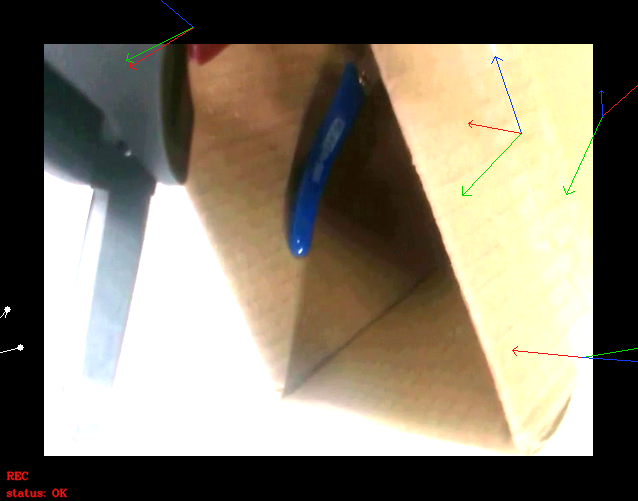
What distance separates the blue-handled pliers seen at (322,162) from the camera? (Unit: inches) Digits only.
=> 9
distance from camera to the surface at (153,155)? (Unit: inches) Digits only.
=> 4
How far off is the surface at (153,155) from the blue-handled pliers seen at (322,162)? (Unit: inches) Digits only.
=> 5
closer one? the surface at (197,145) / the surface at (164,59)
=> surface at (164,59)
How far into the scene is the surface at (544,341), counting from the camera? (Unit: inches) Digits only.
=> 5
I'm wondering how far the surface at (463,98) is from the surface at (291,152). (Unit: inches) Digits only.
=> 4
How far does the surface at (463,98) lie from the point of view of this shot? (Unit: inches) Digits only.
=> 5
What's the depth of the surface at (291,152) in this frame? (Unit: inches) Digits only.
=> 9
